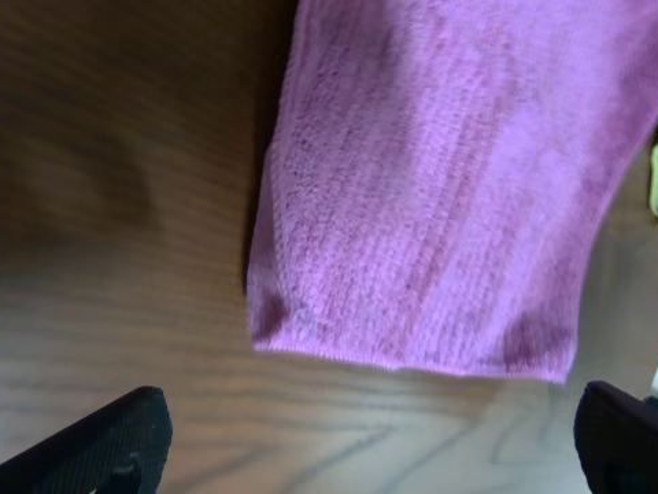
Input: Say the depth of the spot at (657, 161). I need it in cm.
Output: 41.7 centimeters
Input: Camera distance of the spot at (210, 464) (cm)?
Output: 17.5 centimeters
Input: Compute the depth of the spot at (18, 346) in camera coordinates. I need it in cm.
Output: 12.5 centimeters
